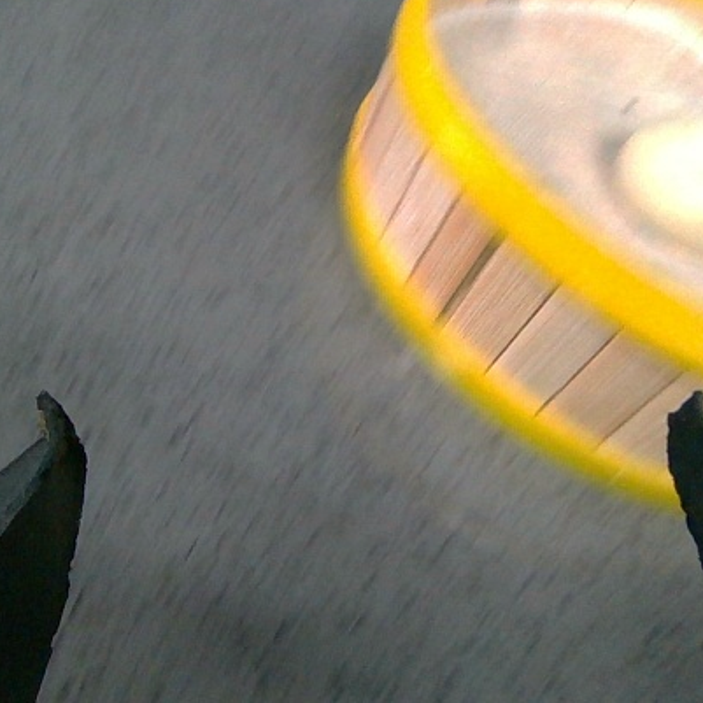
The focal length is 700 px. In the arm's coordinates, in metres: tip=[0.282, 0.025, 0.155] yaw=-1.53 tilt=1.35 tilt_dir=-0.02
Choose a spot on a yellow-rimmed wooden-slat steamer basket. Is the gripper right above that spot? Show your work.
Yellow-rimmed wooden-slat steamer basket: at (539, 309)
Where the gripper would land: (250, 626)
Error right in the image ≈ 0.059 m
Error up in the image ≈ 0.067 m
Image right, in the arm's axes = (cos(yaw), sin(yaw)) = (cos(-1.53), sin(-1.53)) = (0.041, -0.999)
Image up, in the arm's axes = (-sin(yaw), cos(yaw)) = (0.999, 0.041)
Move = error right × image right + error up × image up = 0.059 × (0.041, -0.999) + 0.067 × (0.999, 0.041) = (0.069, -0.056) m
New position = tip + move = (0.282, 0.025) + (0.069, -0.056) = (0.351, -0.031) m
Length of the move = √(0.069² + (-0.056)²) = 0.089 m
Lined up (within 0.02 m)? 0.089 ≥ 0.02, so no
